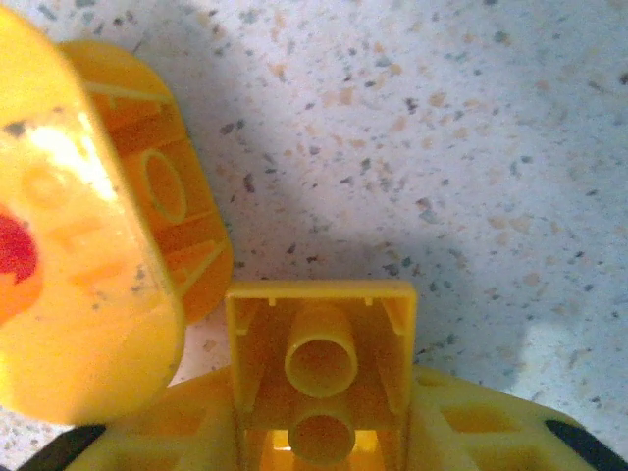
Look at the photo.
Operator: From the camera's point of view, which is nearer: the spot at (52, 263) or the small yellow brick near (322, 363)?
Robot: The spot at (52, 263)
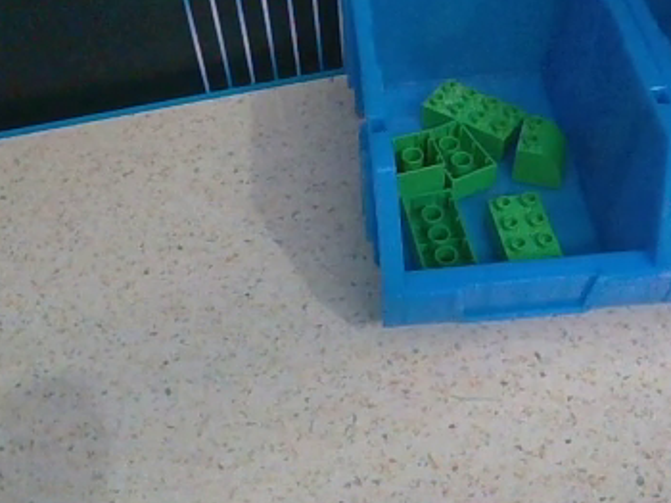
Operator: From the camera's point of view, which is nearer: the green bricks near (470, 173) or the spot at (121, 448)?
Robot: The spot at (121, 448)
